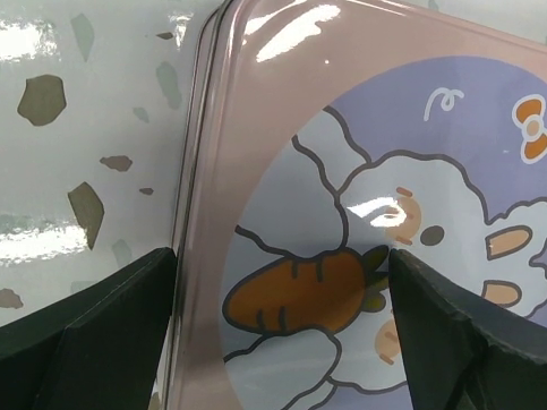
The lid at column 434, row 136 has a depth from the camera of 14 centimetres.
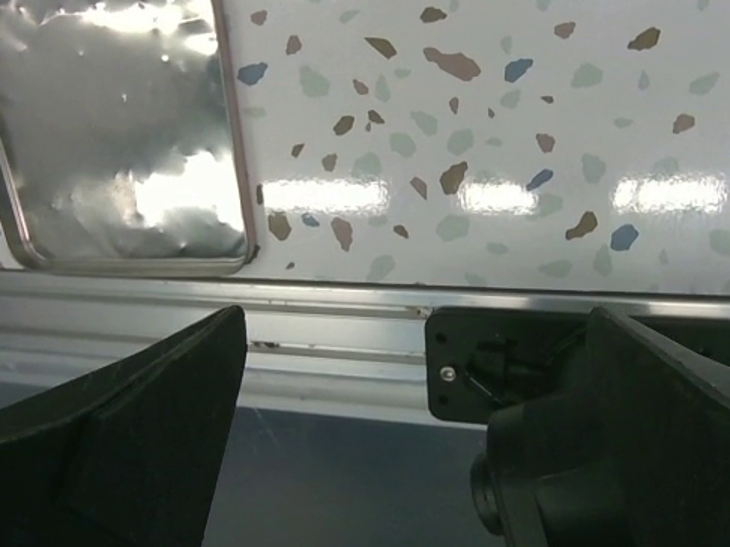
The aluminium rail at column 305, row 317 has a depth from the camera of 38 centimetres.
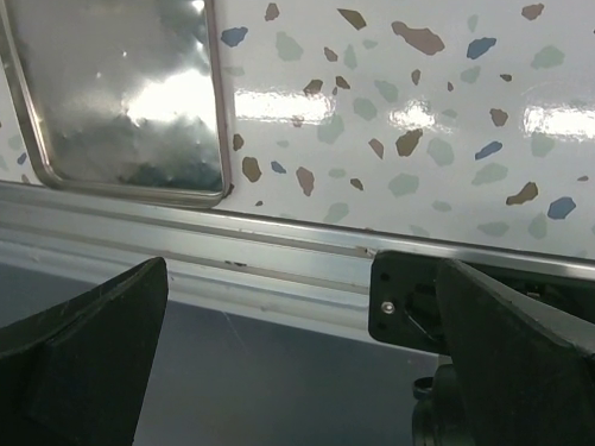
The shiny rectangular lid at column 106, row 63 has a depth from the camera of 34 centimetres.
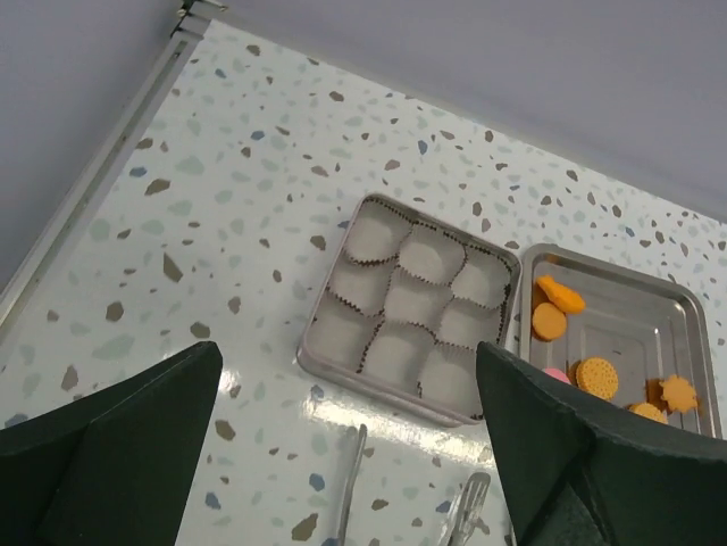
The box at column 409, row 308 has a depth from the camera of 44 centimetres.
